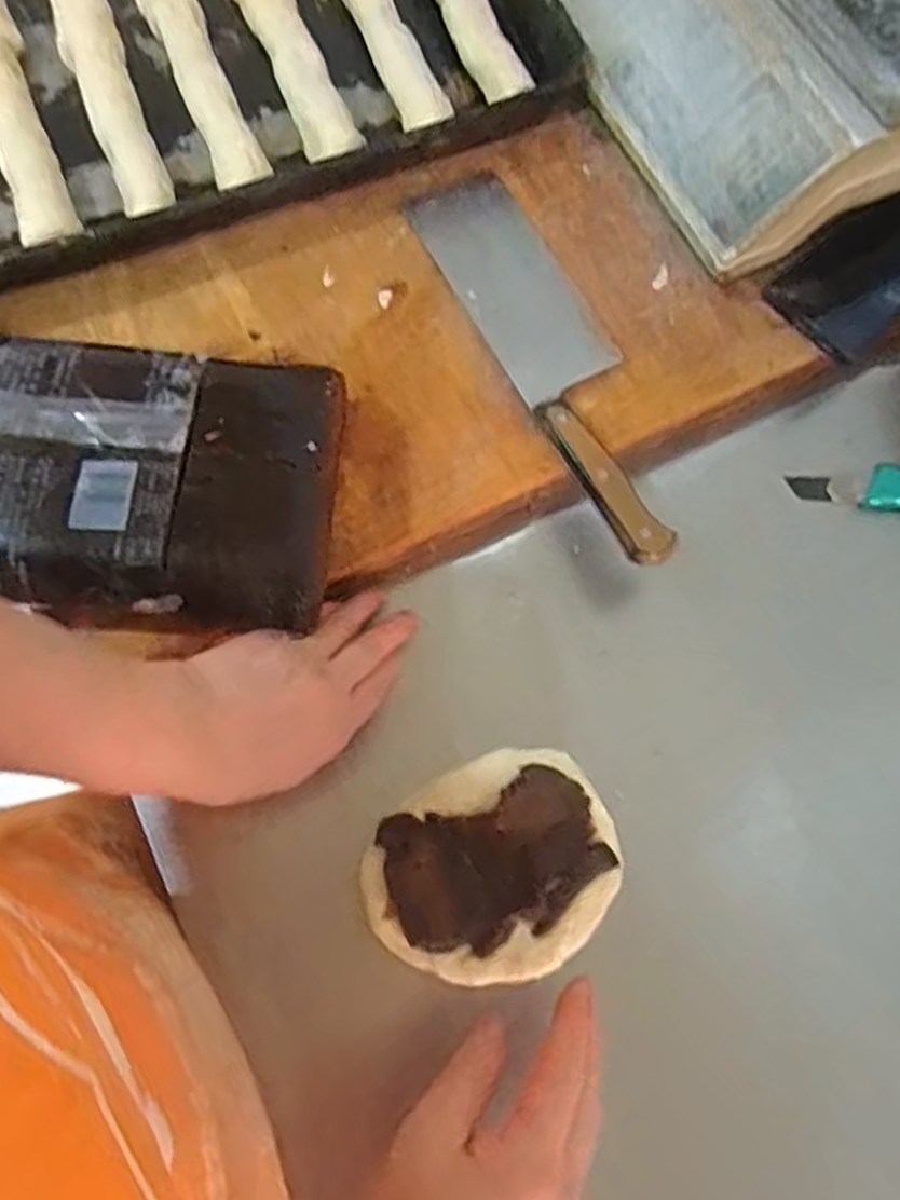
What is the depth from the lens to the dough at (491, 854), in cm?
47.7
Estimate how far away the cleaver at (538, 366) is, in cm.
53.2
